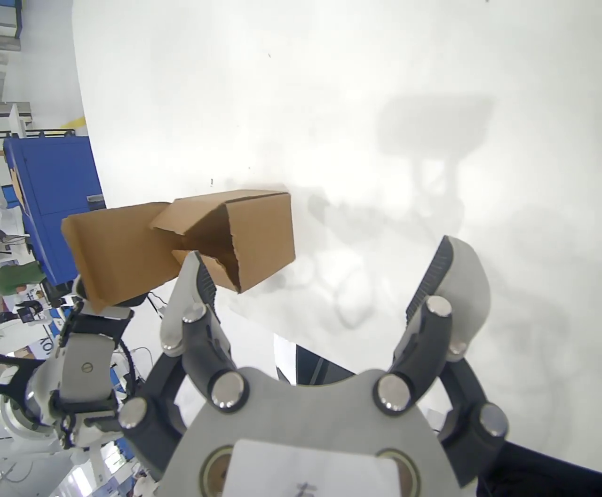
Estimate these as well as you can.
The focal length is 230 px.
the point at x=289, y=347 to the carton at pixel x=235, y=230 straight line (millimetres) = 845
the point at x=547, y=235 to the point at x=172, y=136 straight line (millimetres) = 428
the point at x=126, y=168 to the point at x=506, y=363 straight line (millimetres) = 646
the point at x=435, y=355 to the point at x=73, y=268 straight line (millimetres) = 1516
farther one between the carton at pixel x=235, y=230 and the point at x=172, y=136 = point at x=172, y=136
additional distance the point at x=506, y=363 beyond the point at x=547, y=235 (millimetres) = 34
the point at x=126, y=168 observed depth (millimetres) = 440
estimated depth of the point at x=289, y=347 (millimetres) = 903
